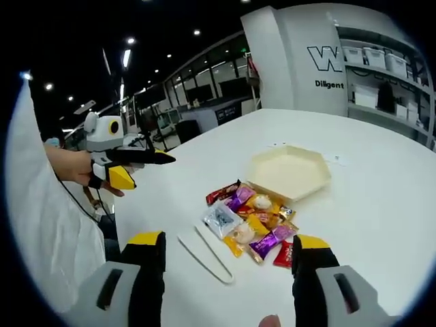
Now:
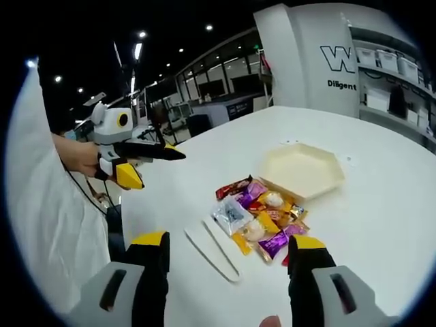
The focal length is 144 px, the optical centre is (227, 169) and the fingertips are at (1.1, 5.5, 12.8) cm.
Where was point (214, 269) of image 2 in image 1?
[208, 271]
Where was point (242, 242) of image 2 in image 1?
[233, 245]
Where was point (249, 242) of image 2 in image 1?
[240, 245]
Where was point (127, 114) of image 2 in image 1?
[118, 122]
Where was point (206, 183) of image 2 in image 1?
[196, 189]
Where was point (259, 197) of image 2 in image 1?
[247, 201]
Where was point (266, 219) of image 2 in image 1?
[255, 222]
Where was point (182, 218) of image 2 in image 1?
[174, 224]
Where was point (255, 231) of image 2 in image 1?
[245, 234]
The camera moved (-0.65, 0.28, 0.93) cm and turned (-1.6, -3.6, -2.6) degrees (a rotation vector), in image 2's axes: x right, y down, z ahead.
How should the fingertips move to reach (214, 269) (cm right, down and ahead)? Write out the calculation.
Same point in image 1: (208, 271)
Lens distortion: too large to triangulate
Depth: about 18.8 cm
Right of the camera: about -1.9 cm
Down from the camera: about 15.7 cm
Offset = (right, down, depth) - fingertips = (-1.9, 15.7, 18.8) - (1.1, 5.5, 12.8) = (-3.0, 10.2, 6.0) cm
Between the fingers? no
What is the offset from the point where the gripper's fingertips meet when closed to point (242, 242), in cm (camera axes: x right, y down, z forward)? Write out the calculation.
Same point in image 1: (233, 245)
Lens distortion: small
Corrected for the turn = (233, 245) rotated by (1.6, 3.6, 2.6) degrees = (239, 241)
Disparity in x = 239 - 242 = -3 px, too small to triangulate
Depth: about 21.5 cm
Right of the camera: about 2.6 cm
Down from the camera: about 12.0 cm
Offset = (right, down, depth) - fingertips = (2.6, 12.0, 21.5) - (1.1, 5.5, 12.8) = (1.5, 6.5, 8.7) cm
Between the fingers? no
